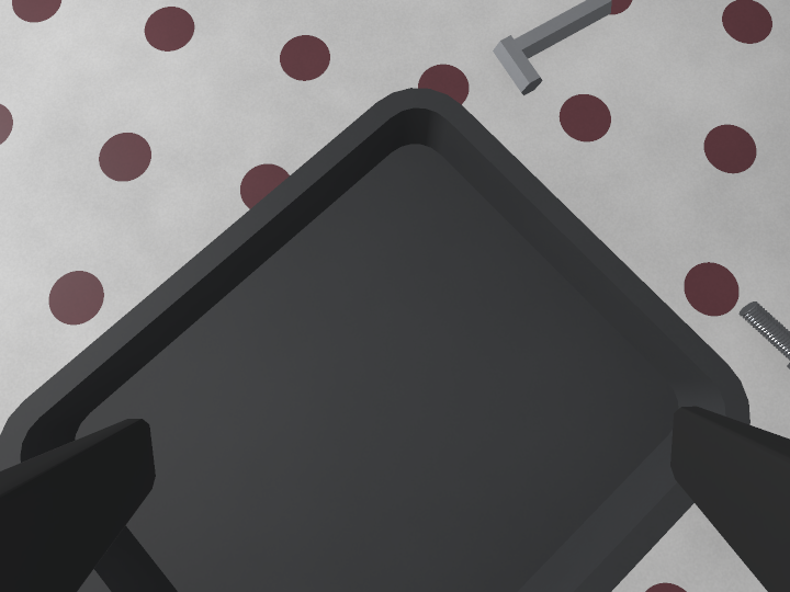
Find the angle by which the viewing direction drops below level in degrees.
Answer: 80
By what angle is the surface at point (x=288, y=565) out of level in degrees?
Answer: 0
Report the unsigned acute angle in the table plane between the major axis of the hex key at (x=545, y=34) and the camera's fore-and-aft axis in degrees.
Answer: 60
